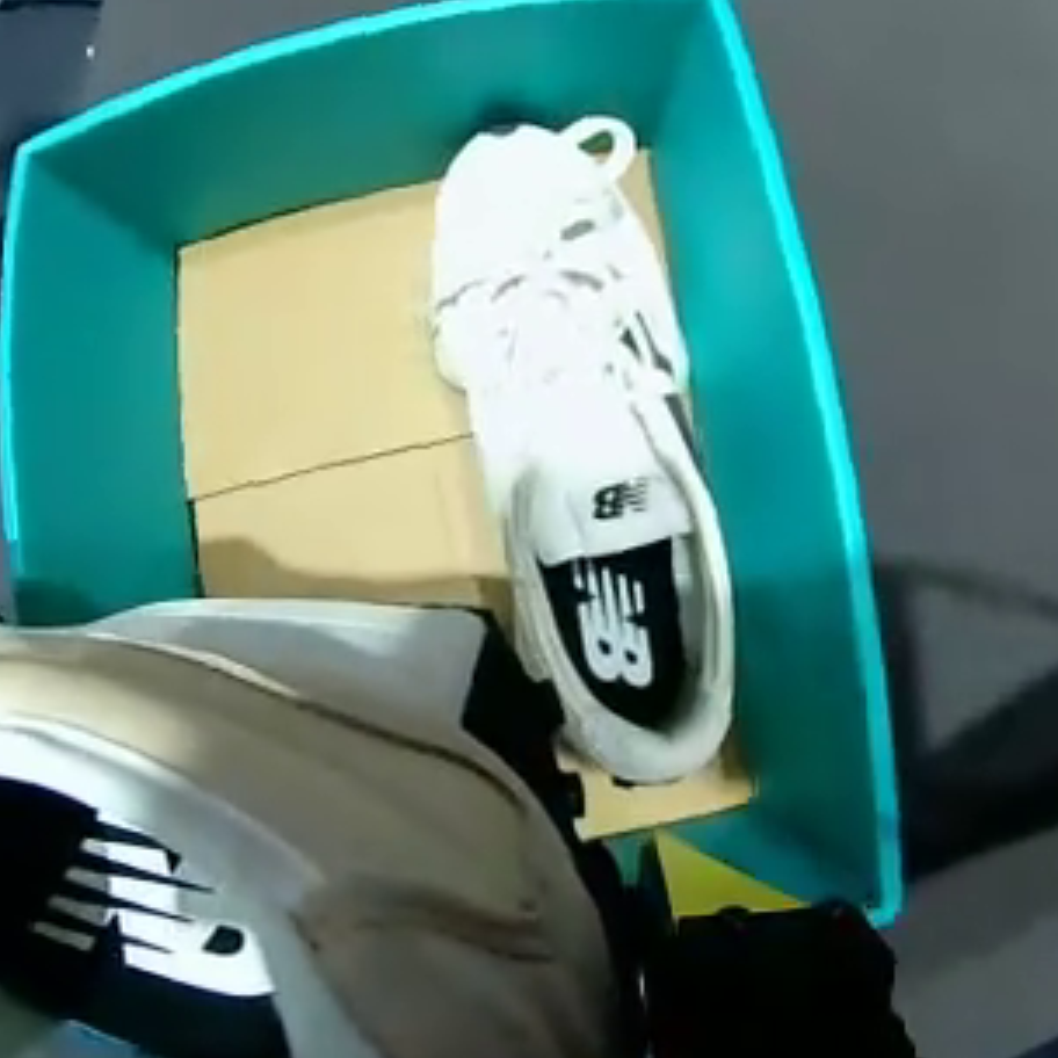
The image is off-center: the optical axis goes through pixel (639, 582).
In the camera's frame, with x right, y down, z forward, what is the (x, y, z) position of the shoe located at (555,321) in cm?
[-2.4, -9.4, 26.5]
